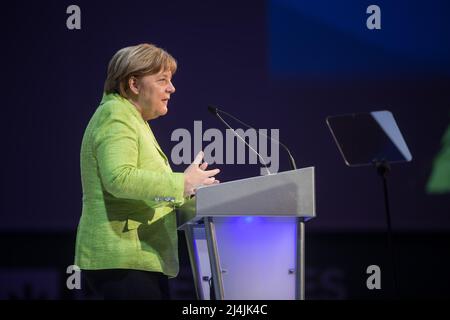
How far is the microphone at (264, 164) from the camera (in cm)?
563.3
